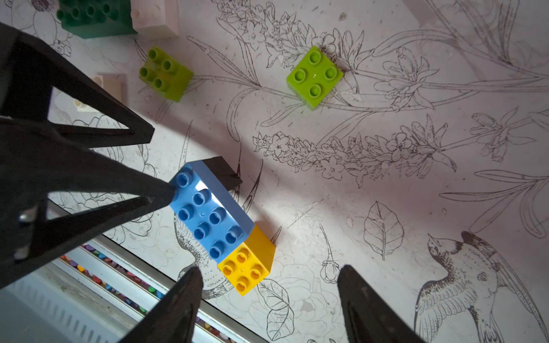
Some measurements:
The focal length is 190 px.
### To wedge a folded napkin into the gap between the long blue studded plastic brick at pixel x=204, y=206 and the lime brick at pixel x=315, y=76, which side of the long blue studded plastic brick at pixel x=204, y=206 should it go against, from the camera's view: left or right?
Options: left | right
right

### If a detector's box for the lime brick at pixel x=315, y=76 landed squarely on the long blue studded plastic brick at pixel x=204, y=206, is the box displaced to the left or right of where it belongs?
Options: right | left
left

